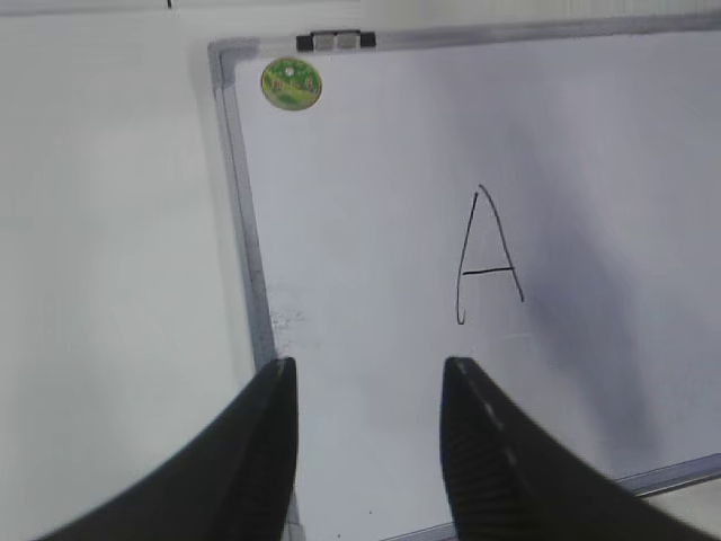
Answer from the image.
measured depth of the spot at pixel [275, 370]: 0.11 metres
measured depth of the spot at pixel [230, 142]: 0.49 metres
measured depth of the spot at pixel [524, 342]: 0.47 metres
